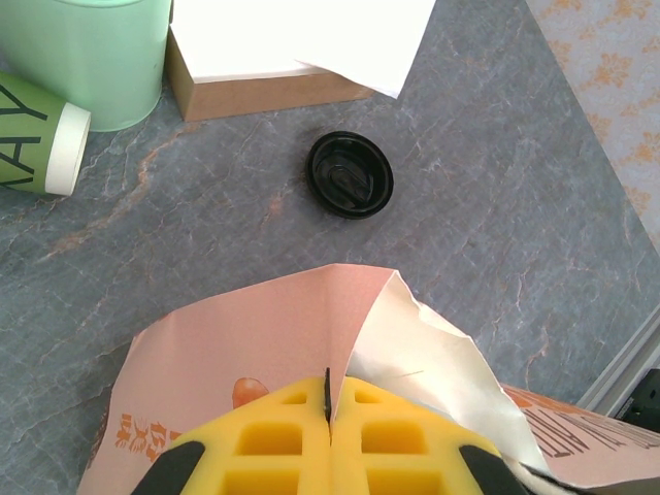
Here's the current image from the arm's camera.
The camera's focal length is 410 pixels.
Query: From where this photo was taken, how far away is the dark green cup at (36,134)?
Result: The dark green cup at (36,134) sits about 0.242 metres away.
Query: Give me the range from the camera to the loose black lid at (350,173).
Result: Approximately 0.409 metres.
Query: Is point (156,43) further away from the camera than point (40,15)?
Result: Yep.
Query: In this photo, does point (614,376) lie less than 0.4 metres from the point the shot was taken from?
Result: Nope.
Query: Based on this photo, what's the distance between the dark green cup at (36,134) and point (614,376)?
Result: 0.658 metres
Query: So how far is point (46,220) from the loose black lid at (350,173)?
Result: That's roughly 0.262 metres.
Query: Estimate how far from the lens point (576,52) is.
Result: Estimated at 0.672 metres.
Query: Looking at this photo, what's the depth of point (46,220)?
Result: Estimated at 0.291 metres.
